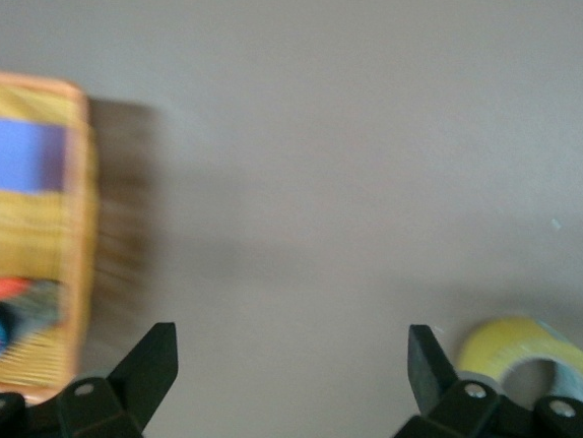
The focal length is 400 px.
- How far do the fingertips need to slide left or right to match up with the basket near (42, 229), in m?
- 0.265m to the left
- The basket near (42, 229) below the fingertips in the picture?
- no
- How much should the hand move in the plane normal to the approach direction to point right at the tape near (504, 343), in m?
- 0.169m to the right, then 0.075m down
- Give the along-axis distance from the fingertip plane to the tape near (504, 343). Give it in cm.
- 16.1cm
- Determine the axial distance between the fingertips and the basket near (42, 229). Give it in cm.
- 22.7cm
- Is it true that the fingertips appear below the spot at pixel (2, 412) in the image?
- no
